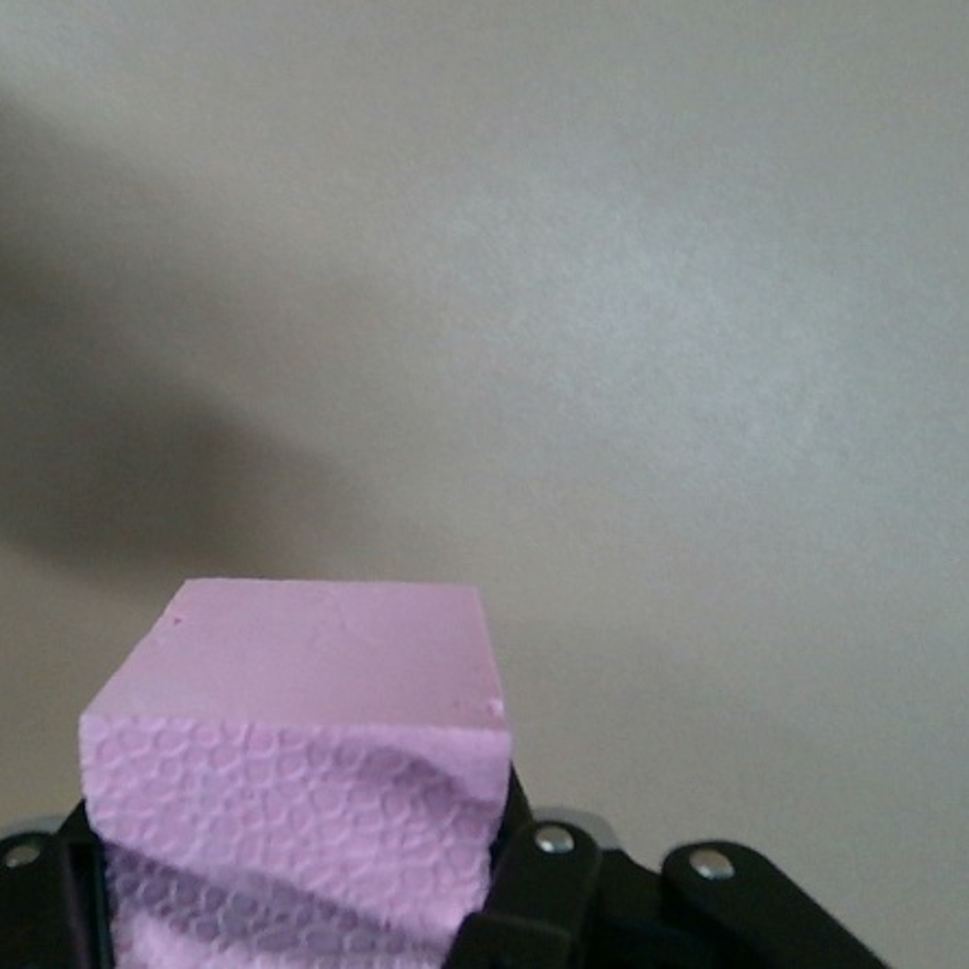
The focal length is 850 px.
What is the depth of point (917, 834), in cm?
33.0
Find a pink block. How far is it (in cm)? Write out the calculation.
Position in the image: (295, 751)
Edge pixels: (84, 774), (507, 774)
Size in pixels = 507 - 84 = 423 px
True size ≈ 5.8 cm
Depth = focal length * true size / size in pixels = 850 * 5.8 / 423 = 11.7 cm
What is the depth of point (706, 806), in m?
0.329
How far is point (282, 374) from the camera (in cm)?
29.7
